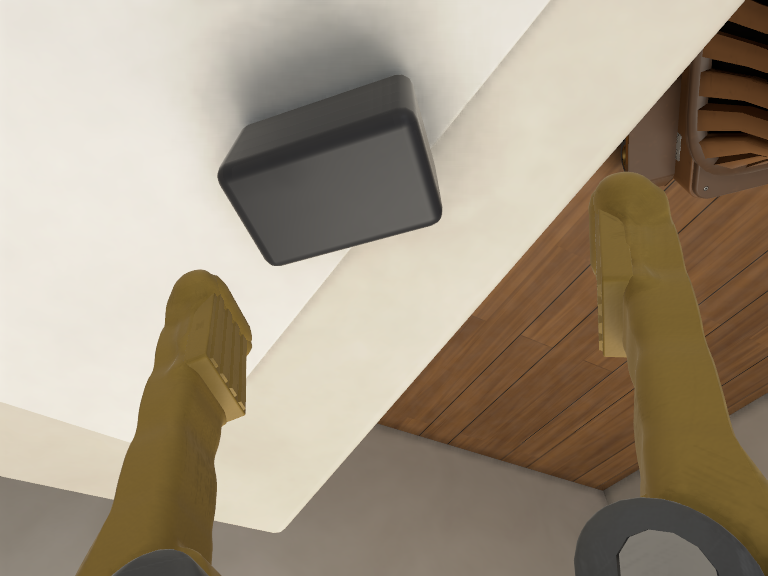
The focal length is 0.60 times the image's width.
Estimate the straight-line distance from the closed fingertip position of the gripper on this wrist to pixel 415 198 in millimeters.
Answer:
54

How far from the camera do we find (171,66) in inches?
7.77

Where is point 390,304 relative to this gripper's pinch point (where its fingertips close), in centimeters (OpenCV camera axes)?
(-0.1, 1.6, 15.4)

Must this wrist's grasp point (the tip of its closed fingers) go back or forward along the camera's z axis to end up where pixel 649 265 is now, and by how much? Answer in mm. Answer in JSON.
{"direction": "back", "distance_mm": 43}

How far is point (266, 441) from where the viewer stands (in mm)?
388

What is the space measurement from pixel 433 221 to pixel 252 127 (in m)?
0.088

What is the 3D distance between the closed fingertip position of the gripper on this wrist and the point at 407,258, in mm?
132

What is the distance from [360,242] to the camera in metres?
0.195

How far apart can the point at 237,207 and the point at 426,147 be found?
7.7 cm

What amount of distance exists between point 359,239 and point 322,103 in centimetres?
5.9

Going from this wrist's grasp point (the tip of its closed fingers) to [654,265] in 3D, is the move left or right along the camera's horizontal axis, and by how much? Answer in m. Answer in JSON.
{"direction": "right", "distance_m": 0.048}

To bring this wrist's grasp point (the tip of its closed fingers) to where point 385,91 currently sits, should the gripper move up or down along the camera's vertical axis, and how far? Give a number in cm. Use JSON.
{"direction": "up", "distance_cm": 7.0}

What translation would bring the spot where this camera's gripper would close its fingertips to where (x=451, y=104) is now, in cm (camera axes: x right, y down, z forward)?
(2.5, -7.5, 7.2)

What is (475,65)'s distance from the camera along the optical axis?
197 millimetres

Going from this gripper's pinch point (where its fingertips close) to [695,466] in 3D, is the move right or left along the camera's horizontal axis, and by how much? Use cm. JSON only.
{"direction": "right", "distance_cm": 3.4}

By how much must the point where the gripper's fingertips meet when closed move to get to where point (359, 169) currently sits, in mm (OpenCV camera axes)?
(-14, -37, 38)

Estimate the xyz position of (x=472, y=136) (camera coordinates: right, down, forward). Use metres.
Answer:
(0.042, -0.071, 0.221)

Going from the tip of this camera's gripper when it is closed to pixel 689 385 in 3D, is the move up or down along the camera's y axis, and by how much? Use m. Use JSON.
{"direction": "down", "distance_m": 0.020}

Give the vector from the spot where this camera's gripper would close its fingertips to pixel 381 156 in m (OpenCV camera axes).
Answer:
(-0.006, -0.041, 0.035)

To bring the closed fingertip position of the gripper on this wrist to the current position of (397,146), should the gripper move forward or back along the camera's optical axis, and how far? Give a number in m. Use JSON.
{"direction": "forward", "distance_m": 0.032}
